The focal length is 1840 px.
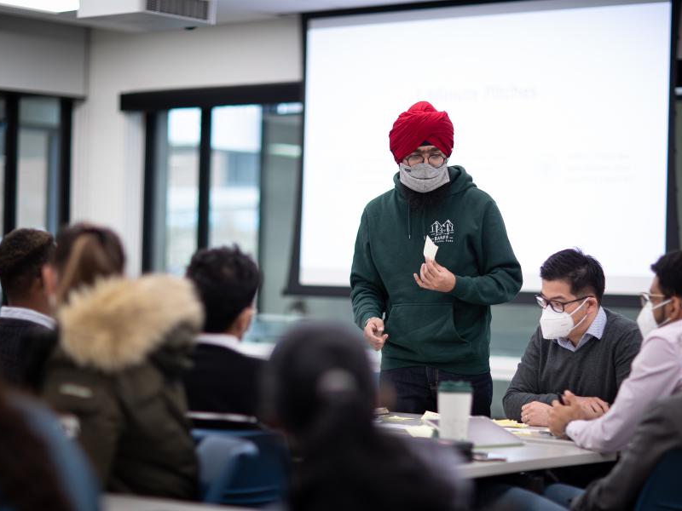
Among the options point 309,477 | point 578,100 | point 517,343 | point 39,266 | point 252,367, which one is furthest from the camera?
point 517,343

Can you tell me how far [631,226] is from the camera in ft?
33.6

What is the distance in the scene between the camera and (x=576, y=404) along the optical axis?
18.3 feet

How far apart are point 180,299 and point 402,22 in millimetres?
7777

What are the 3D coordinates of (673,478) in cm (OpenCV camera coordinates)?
(79, 53, 437)

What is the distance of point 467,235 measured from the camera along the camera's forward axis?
21.5 feet

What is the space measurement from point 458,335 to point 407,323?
0.23 m

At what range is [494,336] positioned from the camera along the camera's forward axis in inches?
506

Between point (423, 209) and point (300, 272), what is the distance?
5.46 meters

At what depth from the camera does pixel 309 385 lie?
2.80 metres

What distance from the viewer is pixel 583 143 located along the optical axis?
1058 cm

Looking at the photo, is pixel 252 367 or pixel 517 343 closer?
pixel 252 367

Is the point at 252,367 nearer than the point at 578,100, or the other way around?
the point at 252,367

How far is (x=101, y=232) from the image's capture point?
169 inches

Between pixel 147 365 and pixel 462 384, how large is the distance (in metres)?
1.28

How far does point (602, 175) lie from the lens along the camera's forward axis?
34.2 feet

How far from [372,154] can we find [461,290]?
559 cm

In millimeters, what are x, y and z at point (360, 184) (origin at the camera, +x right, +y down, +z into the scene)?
(124, -458, 11825)

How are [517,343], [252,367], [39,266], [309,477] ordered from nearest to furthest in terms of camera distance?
[309,477] → [252,367] → [39,266] → [517,343]

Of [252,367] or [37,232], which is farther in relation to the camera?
[37,232]

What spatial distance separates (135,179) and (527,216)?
411cm

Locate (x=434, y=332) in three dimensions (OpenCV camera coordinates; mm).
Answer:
(324, 268, 6381)

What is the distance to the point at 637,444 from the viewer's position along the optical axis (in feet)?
14.7
